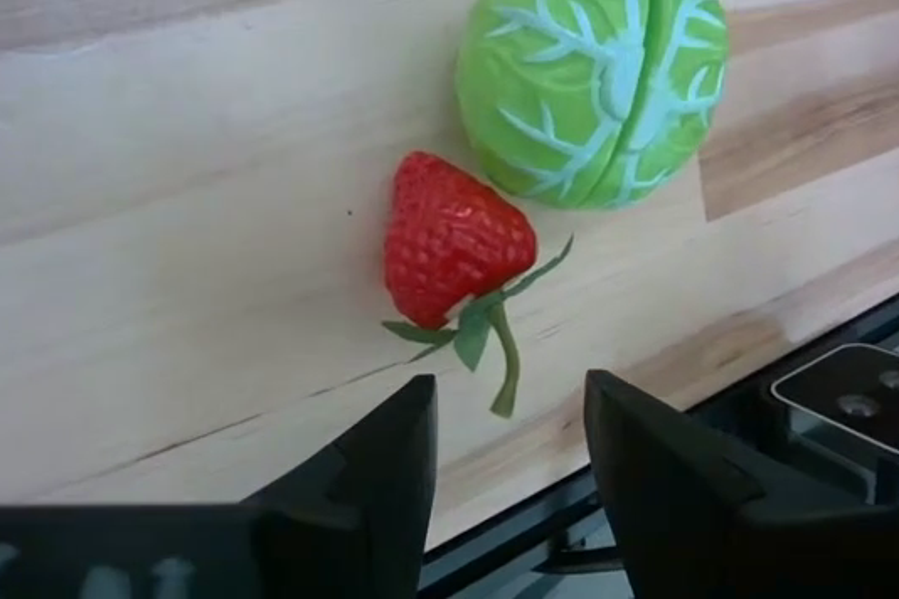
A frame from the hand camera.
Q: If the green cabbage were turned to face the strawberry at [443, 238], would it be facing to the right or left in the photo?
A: left
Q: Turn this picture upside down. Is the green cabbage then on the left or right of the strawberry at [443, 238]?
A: left
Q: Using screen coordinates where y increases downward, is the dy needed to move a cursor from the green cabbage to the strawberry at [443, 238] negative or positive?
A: positive
